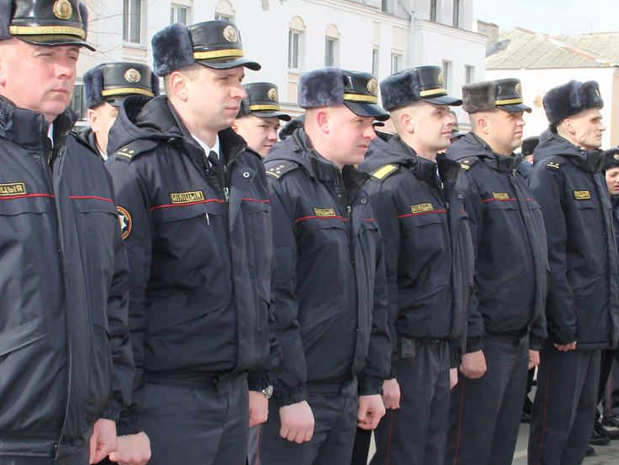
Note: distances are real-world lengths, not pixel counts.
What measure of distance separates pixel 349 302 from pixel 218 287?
0.86 metres

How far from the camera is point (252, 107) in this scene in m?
6.52

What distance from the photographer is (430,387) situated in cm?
508

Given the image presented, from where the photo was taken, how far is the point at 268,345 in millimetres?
4017

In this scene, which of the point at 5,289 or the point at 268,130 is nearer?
the point at 5,289

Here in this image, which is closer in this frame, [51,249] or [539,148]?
[51,249]

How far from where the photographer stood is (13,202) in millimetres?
3172

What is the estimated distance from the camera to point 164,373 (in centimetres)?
378

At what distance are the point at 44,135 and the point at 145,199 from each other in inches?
22.0

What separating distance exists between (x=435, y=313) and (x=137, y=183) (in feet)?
5.83

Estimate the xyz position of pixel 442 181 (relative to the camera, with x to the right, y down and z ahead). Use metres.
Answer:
(0.62, -0.24, 5.29)

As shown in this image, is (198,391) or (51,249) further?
(198,391)

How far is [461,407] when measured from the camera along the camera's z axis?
5.56 metres

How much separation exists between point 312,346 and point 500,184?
1.82m

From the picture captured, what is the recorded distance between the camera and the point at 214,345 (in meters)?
3.78

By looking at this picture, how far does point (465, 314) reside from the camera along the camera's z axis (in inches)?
205

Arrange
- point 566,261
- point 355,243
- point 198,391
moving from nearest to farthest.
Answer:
point 198,391 < point 355,243 < point 566,261

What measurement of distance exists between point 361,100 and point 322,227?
59 cm

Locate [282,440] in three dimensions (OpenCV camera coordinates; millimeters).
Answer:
(-104, 803, 4386)

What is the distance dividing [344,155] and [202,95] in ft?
3.10

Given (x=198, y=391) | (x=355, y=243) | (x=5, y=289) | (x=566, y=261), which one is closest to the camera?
(x=5, y=289)

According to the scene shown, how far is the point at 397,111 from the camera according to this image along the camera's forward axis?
17.7 ft

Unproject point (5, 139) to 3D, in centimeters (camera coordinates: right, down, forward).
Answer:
(-85, -26, 324)
